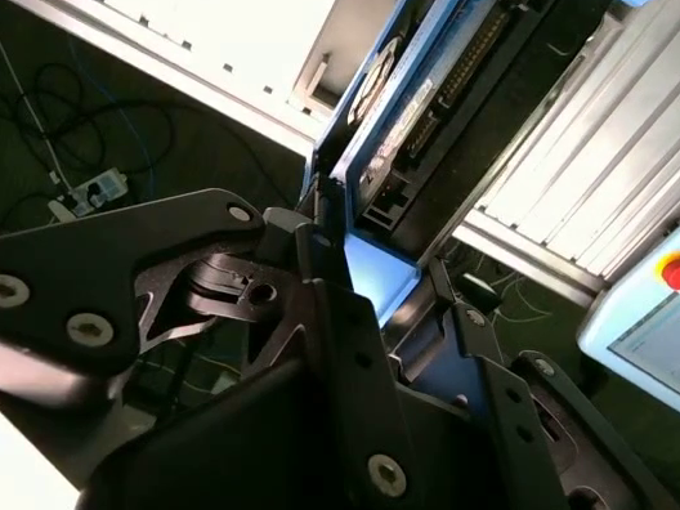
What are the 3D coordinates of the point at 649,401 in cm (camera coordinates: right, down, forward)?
(103.6, 48.9, 171.6)

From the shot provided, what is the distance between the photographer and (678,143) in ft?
1.591

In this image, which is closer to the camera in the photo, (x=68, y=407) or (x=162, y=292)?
(x=68, y=407)

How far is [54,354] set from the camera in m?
0.062

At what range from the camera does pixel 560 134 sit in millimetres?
479

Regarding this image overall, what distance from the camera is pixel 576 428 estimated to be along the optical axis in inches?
4.24

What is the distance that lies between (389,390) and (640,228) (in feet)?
1.763

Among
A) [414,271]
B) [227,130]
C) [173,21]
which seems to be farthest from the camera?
[227,130]

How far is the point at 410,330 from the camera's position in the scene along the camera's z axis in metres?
0.134

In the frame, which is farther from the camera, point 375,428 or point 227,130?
point 227,130

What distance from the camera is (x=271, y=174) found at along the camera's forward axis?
134.8 cm

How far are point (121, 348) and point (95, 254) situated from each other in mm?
20

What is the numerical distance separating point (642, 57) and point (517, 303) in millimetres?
1188

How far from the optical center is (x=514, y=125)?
5.02 inches

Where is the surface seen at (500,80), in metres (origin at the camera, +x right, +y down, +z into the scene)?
(0.039, -0.042, 0.125)

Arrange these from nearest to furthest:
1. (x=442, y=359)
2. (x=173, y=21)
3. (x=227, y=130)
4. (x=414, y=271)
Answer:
(x=442, y=359) → (x=414, y=271) → (x=173, y=21) → (x=227, y=130)

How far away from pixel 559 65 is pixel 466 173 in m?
0.032

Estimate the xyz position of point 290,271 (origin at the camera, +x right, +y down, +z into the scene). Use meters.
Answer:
(-0.011, 0.004, 0.111)

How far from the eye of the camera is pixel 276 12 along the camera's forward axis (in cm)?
43.0

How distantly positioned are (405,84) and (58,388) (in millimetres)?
116

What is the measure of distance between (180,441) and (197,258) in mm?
42

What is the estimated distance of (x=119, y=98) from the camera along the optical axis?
1.258 metres

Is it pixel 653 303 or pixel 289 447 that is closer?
pixel 289 447
